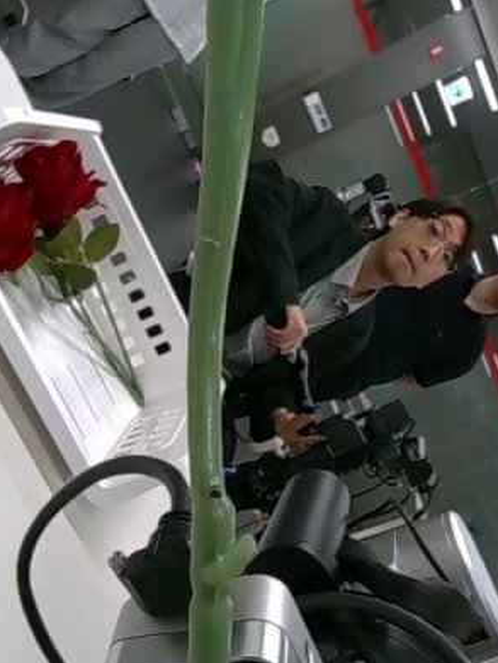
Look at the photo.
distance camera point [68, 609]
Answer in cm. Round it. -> Somewhere near 55 cm.
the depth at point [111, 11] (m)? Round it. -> Roughly 2.29 m.
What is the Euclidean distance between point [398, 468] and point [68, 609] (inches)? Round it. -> Around 30 in, point to point.
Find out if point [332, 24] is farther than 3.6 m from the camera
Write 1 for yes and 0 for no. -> 1
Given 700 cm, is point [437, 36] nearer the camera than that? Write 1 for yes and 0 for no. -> 1
